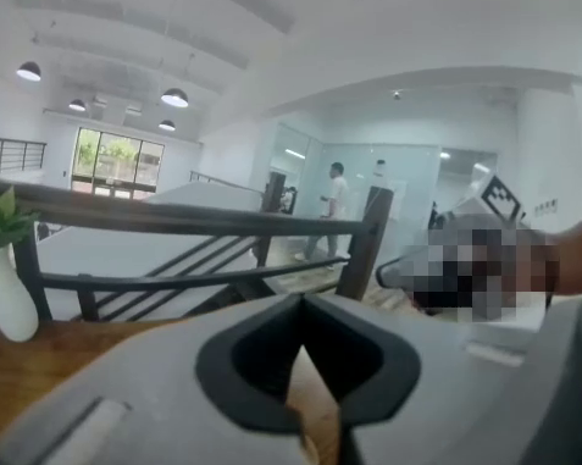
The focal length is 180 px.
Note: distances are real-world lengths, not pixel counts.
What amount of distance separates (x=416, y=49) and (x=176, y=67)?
5375mm

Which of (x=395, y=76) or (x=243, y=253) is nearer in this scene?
(x=395, y=76)

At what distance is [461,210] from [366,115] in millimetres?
4068

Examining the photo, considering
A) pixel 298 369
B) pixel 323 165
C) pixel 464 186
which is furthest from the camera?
pixel 323 165

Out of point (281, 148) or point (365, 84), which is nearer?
point (365, 84)

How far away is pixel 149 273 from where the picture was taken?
5.655ft

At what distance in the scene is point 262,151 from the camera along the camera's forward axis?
10.578 ft

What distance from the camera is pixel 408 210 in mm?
2833

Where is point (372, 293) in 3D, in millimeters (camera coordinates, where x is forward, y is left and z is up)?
(2577, -1191, -929)

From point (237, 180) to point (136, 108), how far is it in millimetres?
4839

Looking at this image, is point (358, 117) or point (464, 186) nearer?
point (464, 186)

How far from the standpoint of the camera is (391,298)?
2494 mm

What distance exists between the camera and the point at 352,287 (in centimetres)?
138.6

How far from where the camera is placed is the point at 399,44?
88.5cm

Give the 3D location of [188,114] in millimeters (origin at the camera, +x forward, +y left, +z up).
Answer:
(5325, 3810, 4176)

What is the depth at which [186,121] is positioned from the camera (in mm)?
5437

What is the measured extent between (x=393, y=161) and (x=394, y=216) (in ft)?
3.35

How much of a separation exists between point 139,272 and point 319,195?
12.237 feet

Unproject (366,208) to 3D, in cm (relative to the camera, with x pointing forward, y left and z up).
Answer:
(135.1, -58.6, 17.9)

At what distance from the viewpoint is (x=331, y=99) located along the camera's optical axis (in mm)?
1673

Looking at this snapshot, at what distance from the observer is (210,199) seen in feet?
6.49

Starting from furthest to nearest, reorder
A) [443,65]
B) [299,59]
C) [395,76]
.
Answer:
[299,59]
[395,76]
[443,65]

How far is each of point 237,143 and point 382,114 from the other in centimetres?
317.4
